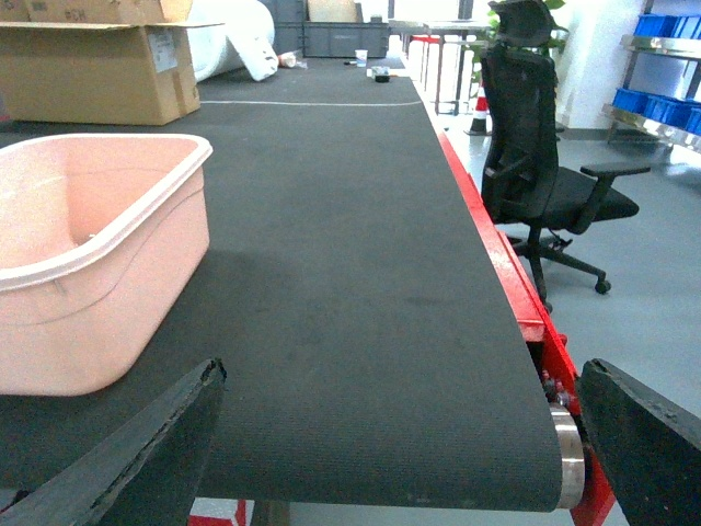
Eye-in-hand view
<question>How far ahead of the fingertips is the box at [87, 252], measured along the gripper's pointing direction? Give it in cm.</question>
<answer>About 18.1 cm</answer>
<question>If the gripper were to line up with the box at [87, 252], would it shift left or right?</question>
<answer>Left</answer>
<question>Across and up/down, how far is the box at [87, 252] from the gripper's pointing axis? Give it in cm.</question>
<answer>Left 19.5 cm; down 6.5 cm</answer>
